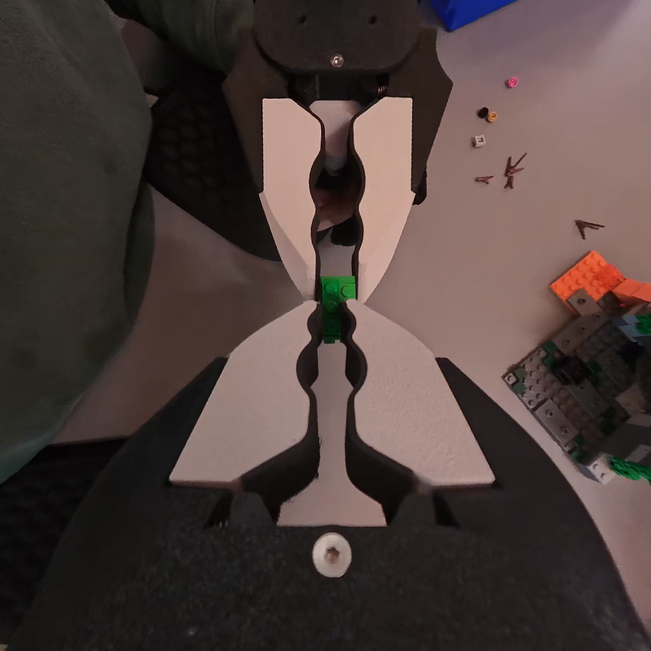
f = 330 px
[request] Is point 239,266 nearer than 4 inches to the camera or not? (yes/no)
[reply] No
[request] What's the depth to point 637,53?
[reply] 11.4 inches
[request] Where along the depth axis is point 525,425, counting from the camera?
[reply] 10.0 inches
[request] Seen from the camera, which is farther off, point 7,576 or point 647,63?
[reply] Point 647,63
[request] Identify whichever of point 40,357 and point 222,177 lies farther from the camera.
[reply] Point 222,177
